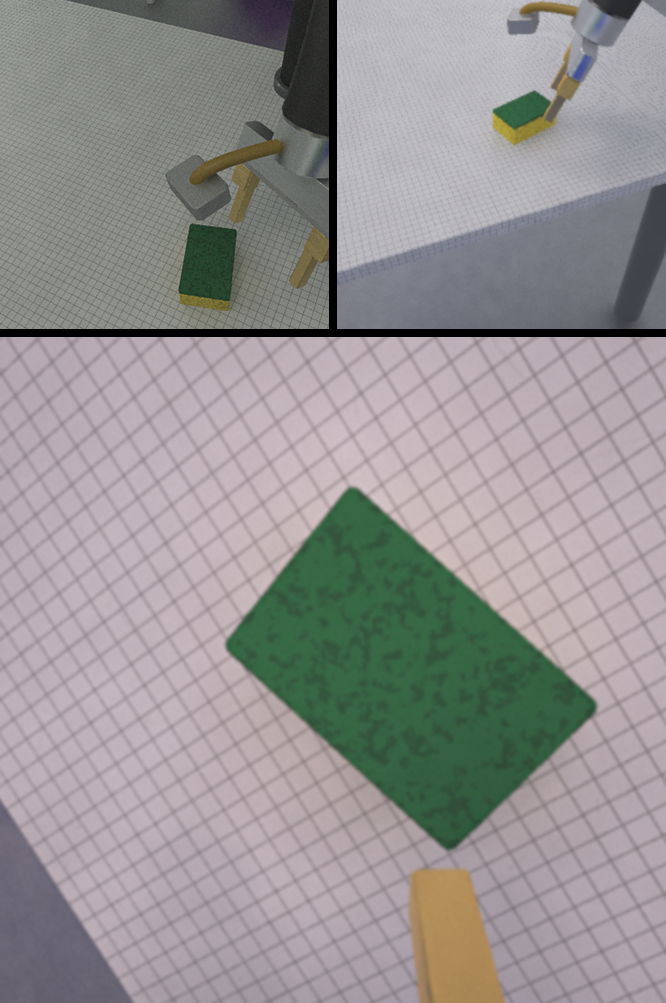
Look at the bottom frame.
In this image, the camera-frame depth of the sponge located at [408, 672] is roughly 13.8 cm.
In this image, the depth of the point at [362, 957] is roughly 18.5 cm.
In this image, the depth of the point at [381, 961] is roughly 18.4 cm.
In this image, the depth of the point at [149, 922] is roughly 20.5 cm.
